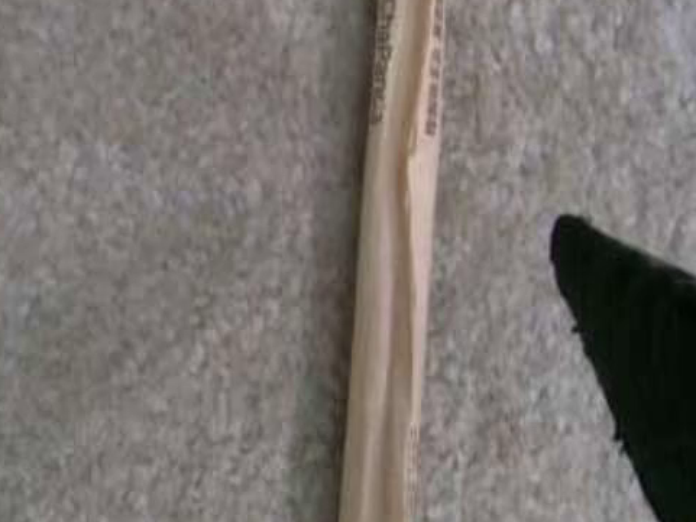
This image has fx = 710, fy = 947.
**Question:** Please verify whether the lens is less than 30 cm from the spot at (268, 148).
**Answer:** Yes

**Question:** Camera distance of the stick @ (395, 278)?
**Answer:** Approx. 14.8 cm

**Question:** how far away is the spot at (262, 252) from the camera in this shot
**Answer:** Approx. 14.9 cm

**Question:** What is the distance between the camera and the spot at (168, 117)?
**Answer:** Approx. 14.5 cm

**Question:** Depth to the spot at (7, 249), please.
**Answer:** Approx. 13.0 cm

